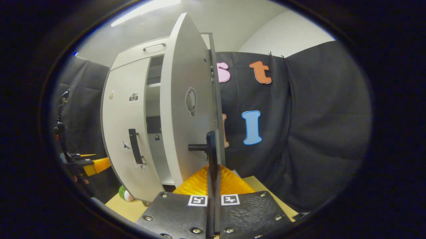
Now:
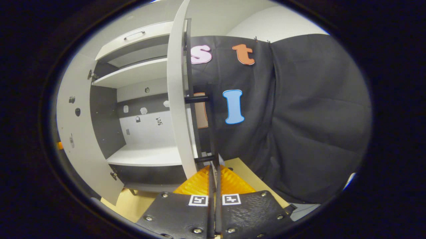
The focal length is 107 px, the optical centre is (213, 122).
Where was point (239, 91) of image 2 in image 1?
[258, 112]
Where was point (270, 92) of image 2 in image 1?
[286, 111]
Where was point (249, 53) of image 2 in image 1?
[265, 71]
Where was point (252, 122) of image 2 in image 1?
[269, 143]
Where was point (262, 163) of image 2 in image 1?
[275, 179]
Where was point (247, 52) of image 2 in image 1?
[264, 70]
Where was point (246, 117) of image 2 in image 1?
[264, 137]
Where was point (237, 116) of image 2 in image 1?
[255, 137]
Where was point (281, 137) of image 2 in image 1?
[296, 155]
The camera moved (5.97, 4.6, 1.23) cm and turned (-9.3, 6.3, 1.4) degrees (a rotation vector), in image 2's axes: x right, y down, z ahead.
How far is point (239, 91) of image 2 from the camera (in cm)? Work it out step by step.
Match in image 1: (258, 112)
Lens distortion: too large to triangulate
Depth by eye ~ 83.9 cm
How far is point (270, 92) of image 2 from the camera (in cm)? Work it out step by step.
Match in image 1: (286, 111)
Lens distortion: too large to triangulate
Depth by eye ~ 86.1 cm
